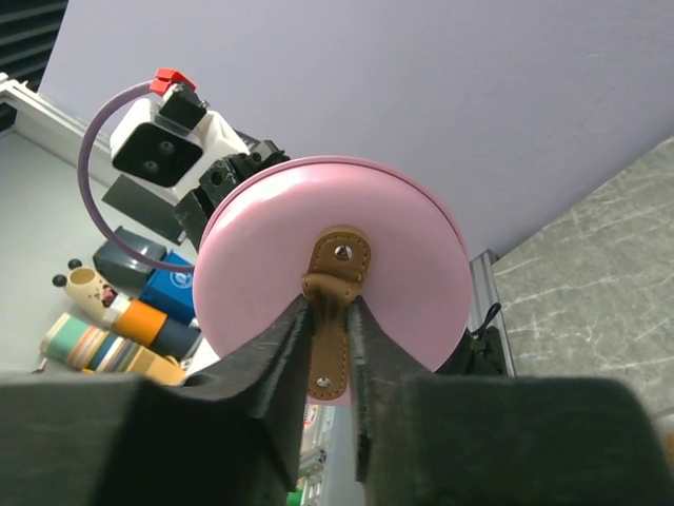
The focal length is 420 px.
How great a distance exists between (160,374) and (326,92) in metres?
2.332

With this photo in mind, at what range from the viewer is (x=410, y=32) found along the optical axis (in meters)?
0.618

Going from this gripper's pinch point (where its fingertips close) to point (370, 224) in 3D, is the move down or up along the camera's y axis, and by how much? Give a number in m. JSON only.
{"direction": "up", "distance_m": 0.028}

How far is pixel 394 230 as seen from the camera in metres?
0.144

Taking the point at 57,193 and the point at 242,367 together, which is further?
the point at 57,193

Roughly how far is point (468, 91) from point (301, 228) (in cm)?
61.0

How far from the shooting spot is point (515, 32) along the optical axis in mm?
600

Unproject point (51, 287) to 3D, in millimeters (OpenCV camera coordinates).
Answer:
(-2052, 254, 2864)

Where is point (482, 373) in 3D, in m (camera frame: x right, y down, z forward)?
(0.209, 0.185, 0.624)

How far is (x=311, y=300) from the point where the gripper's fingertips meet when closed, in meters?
0.013

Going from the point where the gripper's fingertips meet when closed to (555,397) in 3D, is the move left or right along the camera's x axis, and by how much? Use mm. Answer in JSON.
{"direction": "right", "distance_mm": 22}

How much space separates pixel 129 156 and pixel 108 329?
2.877 meters

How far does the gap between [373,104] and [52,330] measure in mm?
2585

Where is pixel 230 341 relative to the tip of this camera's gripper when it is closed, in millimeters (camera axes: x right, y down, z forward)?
(-38, 16, 7)

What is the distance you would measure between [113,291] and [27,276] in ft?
2.188

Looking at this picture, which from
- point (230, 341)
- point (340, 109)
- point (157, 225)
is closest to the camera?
point (230, 341)

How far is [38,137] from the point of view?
10.747ft

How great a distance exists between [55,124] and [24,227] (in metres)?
2.829

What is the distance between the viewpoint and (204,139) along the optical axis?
25.6 cm

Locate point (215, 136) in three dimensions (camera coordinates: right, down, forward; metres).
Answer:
(-0.079, -0.069, 0.251)

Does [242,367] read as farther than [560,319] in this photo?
No

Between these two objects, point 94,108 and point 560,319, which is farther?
point 94,108

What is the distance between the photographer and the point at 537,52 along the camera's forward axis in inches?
24.06

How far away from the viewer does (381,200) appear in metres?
0.142

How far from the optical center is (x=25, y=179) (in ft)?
10.341

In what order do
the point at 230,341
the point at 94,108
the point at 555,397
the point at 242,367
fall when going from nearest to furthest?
the point at 555,397
the point at 242,367
the point at 230,341
the point at 94,108

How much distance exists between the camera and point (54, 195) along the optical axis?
125.42 inches
